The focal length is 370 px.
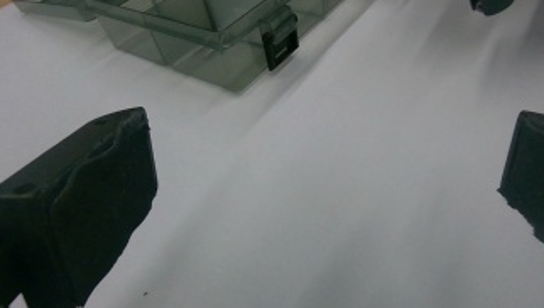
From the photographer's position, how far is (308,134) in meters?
0.187

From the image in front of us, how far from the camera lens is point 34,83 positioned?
0.266 meters

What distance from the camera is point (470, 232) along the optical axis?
137 mm

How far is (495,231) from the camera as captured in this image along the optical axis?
0.445 feet

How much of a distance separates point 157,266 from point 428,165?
0.123m

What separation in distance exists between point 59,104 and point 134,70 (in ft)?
0.164

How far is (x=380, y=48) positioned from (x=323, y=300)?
16.0cm

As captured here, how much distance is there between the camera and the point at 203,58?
0.710 feet

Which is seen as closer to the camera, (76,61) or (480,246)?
(480,246)

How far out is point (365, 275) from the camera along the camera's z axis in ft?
0.443

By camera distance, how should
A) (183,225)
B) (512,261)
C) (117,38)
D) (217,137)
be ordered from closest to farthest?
(512,261) < (183,225) < (217,137) < (117,38)

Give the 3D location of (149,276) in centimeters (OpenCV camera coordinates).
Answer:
(-4.8, 4.8, 15.2)

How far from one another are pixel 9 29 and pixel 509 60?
1.283 ft

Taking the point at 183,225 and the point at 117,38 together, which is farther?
the point at 117,38

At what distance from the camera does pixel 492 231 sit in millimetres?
136

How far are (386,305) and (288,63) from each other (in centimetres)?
15.4

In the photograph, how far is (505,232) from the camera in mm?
134

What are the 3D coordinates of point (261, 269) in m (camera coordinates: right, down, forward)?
(-0.004, 0.045, 0.145)

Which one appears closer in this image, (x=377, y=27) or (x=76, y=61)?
(x=377, y=27)

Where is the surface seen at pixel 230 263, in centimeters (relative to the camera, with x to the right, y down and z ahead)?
(-1.6, 4.3, 14.9)

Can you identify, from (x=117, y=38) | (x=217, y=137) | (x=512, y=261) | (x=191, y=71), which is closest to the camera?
(x=512, y=261)

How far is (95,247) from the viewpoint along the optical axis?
7.4 centimetres
